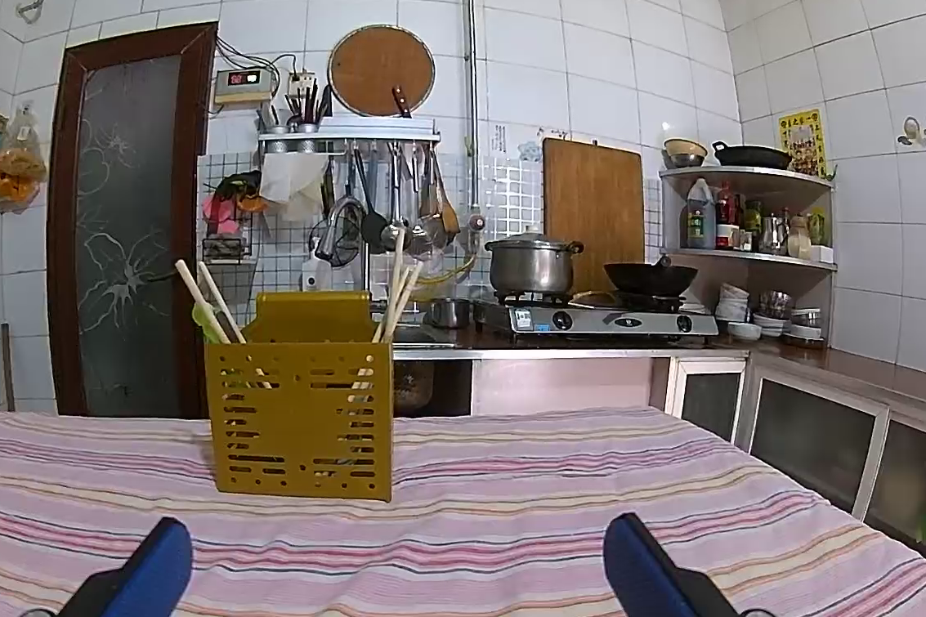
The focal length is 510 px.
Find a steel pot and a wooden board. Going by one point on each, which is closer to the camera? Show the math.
Steel pot: at (526, 263), depth ~ 133.8 cm
Wooden board: at (590, 186), depth ~ 169.4 cm
Compare the depths: 133.8 < 169.4
Answer: steel pot
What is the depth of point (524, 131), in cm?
164.9
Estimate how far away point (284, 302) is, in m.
0.453
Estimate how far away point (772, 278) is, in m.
1.623
